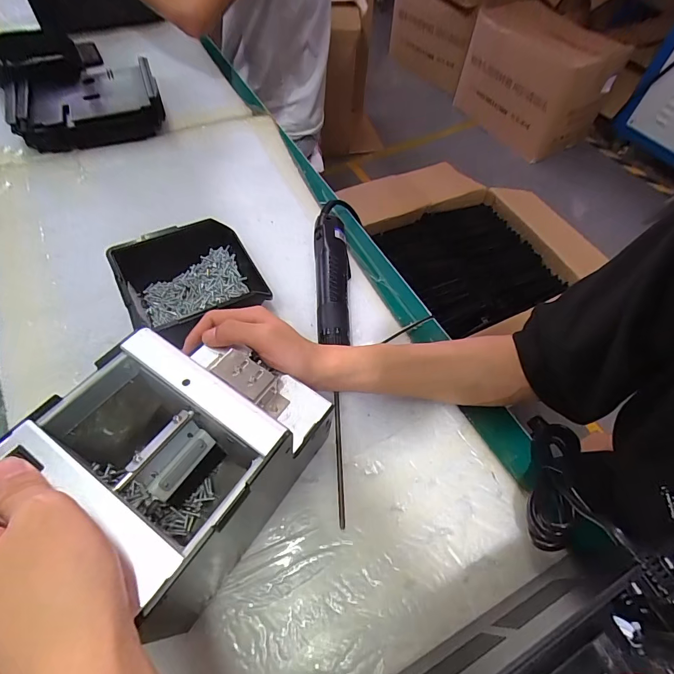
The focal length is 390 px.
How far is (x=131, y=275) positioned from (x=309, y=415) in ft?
0.831

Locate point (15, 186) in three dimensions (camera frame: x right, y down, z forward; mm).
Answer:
(-428, -200, 522)

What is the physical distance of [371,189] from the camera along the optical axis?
1.211 m

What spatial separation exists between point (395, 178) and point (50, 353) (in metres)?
1.044

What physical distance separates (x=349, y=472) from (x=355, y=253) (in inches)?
11.13

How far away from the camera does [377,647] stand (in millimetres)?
292

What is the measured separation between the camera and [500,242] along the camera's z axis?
1047 mm

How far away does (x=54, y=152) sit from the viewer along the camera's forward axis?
57.3cm

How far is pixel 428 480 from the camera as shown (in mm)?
360

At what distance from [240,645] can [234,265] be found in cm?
35.2

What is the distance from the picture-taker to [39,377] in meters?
0.384

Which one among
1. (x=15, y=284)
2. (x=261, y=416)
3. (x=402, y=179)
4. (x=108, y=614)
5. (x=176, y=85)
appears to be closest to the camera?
(x=108, y=614)

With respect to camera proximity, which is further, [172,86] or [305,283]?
[172,86]

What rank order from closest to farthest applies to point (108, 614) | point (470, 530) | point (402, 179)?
1. point (108, 614)
2. point (470, 530)
3. point (402, 179)

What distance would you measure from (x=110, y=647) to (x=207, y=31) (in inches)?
39.09

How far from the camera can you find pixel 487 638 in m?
0.281

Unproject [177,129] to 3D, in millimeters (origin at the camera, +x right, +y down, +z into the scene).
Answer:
(-255, -332, 625)

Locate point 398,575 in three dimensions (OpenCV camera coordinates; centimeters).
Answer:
(5.0, 19.4, 31.8)

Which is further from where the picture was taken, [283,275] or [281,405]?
[283,275]

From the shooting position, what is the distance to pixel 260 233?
0.525m

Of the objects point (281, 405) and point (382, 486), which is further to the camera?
point (382, 486)

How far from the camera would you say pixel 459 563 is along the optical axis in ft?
1.073

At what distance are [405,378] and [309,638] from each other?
0.215 metres
